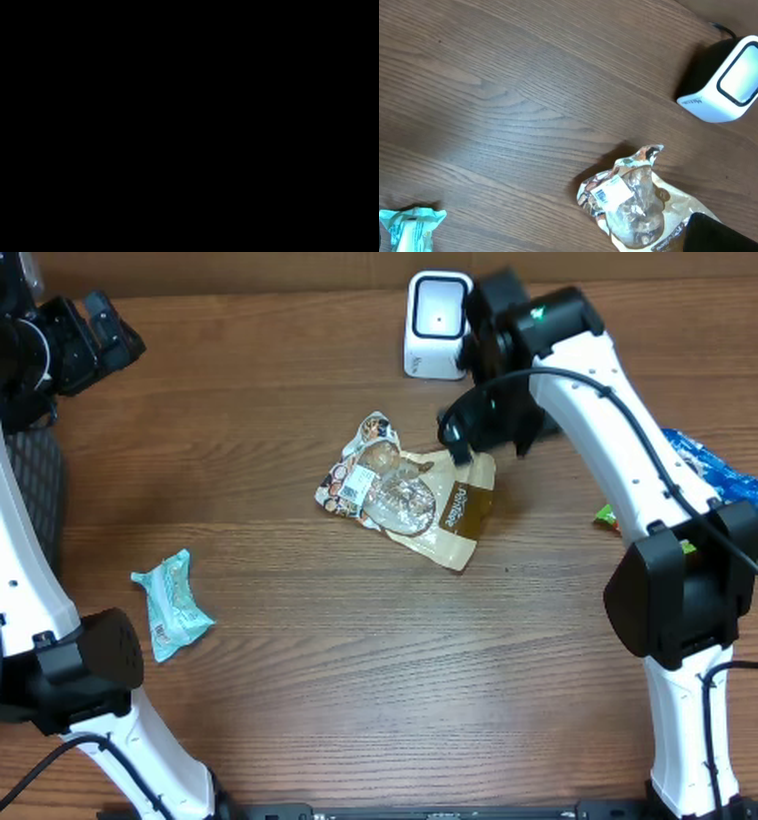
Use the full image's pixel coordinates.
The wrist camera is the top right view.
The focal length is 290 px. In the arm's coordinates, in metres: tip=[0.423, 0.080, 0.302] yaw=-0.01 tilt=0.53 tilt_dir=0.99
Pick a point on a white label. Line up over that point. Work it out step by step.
White label: pixel (602, 196)
Going straight down, the gripper lands at: (457, 147)
Gap right in the image ≈ 0.207 m
Gap up in the image ≈ -0.073 m
Image right, in the arm's axes = (cos(yaw), sin(yaw)) = (cos(-0.01), sin(-0.01)) = (1.000, -0.010)
Image up, in the arm's axes = (-sin(yaw), cos(yaw)) = (0.010, 1.000)
Move = gap right × image right + gap up × image up = 0.207 × (1.000, -0.010) + (-0.073) × (0.010, 1.000) = (0.206, -0.075) m
New position = tip + move = (0.423, 0.080) + (0.206, -0.075) = (0.629, 0.005) m
Distance to move = √(0.206² + (-0.075)²) = 0.219 m
Already lined up (within 0.02 m)? 0.219 ≥ 0.02, so no
